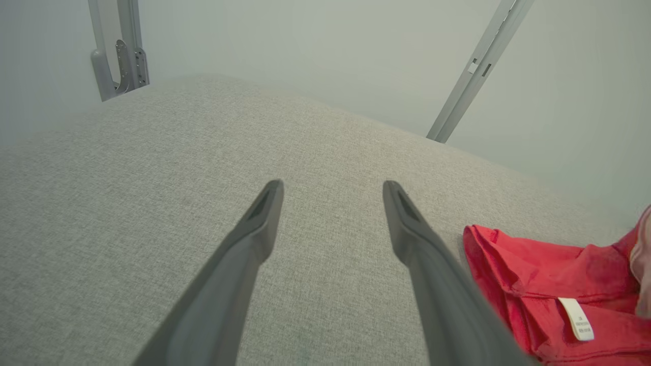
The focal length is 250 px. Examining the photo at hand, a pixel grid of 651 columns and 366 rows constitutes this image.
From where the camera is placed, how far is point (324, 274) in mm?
193

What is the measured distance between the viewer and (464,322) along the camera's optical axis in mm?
55

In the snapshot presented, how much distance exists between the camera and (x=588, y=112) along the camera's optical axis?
68.1 centimetres

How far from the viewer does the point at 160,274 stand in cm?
16.6

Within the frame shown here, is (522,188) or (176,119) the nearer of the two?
(176,119)

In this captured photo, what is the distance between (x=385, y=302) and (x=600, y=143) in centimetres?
97.1

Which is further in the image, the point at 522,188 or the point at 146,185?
the point at 522,188

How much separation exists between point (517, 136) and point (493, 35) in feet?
1.05

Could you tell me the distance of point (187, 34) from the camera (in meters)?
0.74

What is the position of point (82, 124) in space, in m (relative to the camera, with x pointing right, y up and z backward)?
(-0.271, 0.054, -0.262)

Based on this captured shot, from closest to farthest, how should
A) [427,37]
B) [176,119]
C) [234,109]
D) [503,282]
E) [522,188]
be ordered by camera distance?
[503,282] < [176,119] < [234,109] < [522,188] < [427,37]

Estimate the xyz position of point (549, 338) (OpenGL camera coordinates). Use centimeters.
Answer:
(16.2, -12.1, -17.0)

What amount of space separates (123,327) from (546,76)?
96.1cm

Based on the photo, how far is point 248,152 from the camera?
0.28 m

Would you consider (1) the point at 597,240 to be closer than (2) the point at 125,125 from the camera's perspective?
No

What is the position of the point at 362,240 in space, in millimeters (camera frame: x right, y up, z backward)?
(33, -61, -225)

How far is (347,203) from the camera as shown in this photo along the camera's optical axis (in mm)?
255

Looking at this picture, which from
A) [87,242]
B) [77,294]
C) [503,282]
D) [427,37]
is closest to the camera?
[77,294]

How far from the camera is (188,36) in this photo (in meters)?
0.74

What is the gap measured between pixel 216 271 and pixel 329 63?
2.457 ft

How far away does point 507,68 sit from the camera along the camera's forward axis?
2.187 feet

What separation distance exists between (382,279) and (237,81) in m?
0.42

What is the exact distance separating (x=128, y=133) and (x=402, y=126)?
711 millimetres
